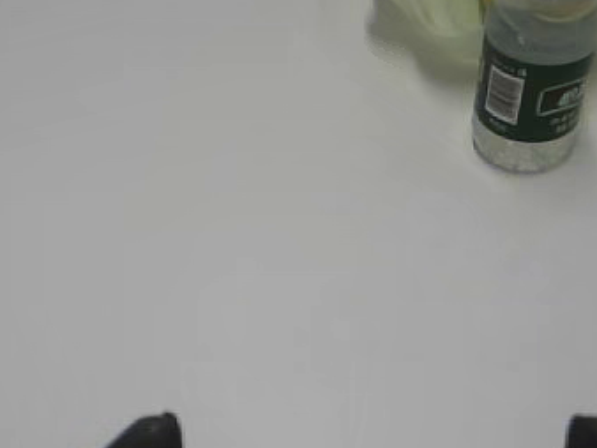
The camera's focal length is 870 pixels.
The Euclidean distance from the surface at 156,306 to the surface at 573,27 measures twenty-four centimetres.
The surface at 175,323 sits forty-two centimetres from the camera.
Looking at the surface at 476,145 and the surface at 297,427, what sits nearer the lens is the surface at 297,427.
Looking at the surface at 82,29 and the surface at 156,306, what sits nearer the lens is the surface at 156,306.
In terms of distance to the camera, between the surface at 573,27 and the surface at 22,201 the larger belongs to the surface at 22,201.
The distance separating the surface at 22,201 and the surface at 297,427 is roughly twenty-one centimetres.
